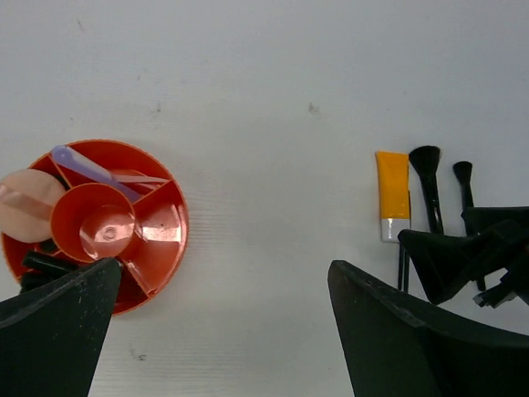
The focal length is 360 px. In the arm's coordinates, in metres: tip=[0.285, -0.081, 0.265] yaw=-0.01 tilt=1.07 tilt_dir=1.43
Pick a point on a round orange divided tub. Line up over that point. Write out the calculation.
Round orange divided tub: at (182, 219)
Spot straight below the gripper: (179, 278)
Error right in the picture ≈ -0.004 m
Error up in the picture ≈ 0.050 m
Picture right, in the arm's axes = (cos(yaw), sin(yaw)) = (cos(-0.01), sin(-0.01)) = (1.000, -0.010)
Picture up, in the arm's axes = (-sin(yaw), cos(yaw)) = (0.010, 1.000)
Move = error right * picture right + error up * picture up = -0.004 * (1.000, -0.010) + 0.050 * (0.010, 1.000) = (-0.004, 0.050) m
Goal = tip + move = (0.285, -0.081) + (-0.004, 0.050) = (0.281, -0.031) m
Length of the move = sqrt((-0.004)^2 + 0.050^2) = 0.050 m
Lined up already (within 0.02 m)? 0.050 >= 0.02, so no
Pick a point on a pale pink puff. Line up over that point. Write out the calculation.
Pale pink puff: at (22, 205)
Spot straight below the gripper: (179, 278)
Error right in the picture ≈ -0.130 m
Error up in the picture ≈ 0.051 m
Picture right, in the arm's axes = (cos(yaw), sin(yaw)) = (cos(-0.01), sin(-0.01)) = (1.000, -0.010)
Picture up, in the arm's axes = (-sin(yaw), cos(yaw)) = (0.010, 1.000)
Move = error right * picture right + error up * picture up = -0.130 * (1.000, -0.010) + 0.051 * (0.010, 1.000) = (-0.129, 0.052) m
Goal = tip + move = (0.285, -0.081) + (-0.129, 0.052) = (0.156, -0.029) m
Length of the move = sqrt((-0.129)^2 + 0.052^2) = 0.139 m
Lined up already (within 0.02 m)? 0.139 >= 0.02, so no
